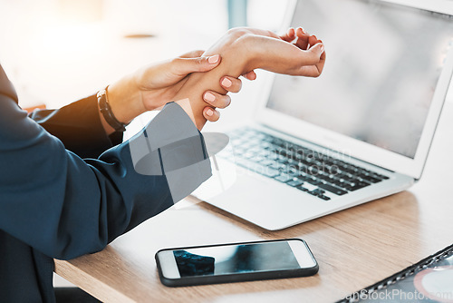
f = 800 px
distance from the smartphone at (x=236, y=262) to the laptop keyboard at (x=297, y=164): 0.241 m
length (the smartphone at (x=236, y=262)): 0.143 m
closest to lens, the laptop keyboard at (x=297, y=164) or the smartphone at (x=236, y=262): the smartphone
